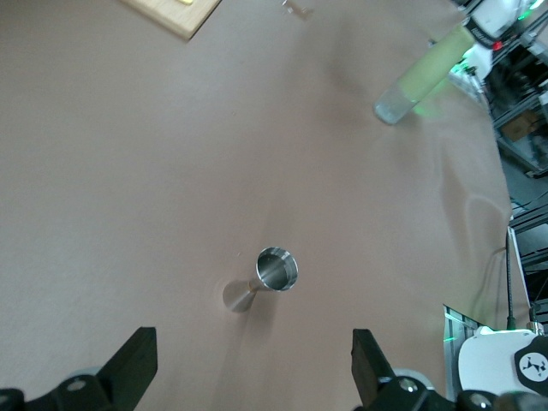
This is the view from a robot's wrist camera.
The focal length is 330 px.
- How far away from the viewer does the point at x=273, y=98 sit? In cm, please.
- 64.1 centimeters.
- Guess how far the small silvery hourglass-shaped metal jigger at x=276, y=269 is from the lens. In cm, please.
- 36.6 centimeters.
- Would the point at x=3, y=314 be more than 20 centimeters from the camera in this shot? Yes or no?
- Yes.
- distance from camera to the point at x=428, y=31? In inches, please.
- 48.3 inches.
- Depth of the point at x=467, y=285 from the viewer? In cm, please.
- 64.7 centimeters.
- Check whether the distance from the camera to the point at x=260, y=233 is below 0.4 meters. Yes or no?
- No.
